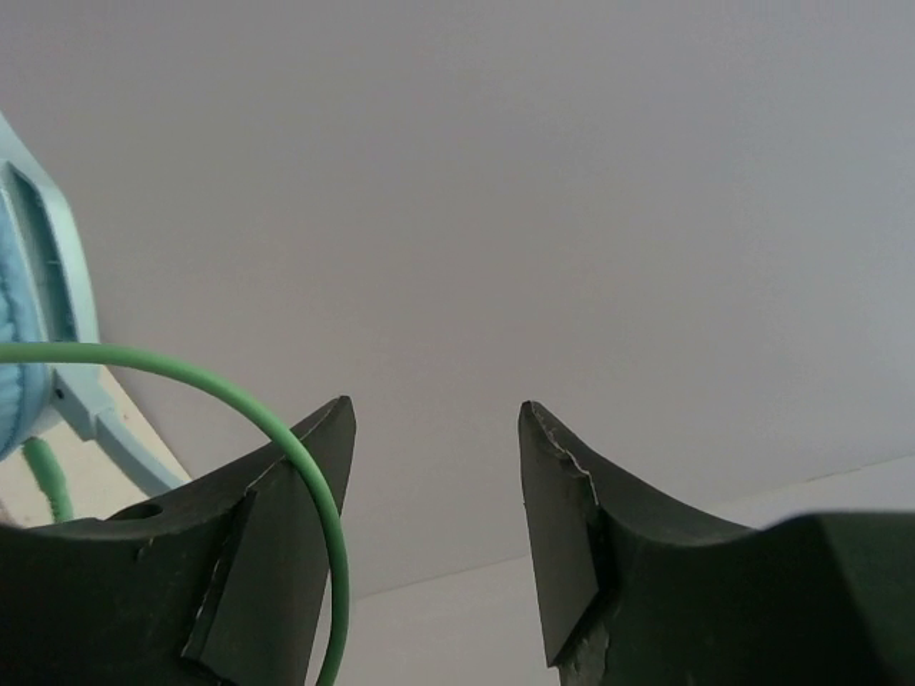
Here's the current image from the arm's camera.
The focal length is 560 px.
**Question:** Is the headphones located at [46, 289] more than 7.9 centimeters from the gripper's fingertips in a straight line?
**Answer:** Yes.

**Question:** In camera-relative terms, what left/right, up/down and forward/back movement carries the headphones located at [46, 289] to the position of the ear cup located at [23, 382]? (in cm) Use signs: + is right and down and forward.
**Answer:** (-0.1, 2.7, -0.8)

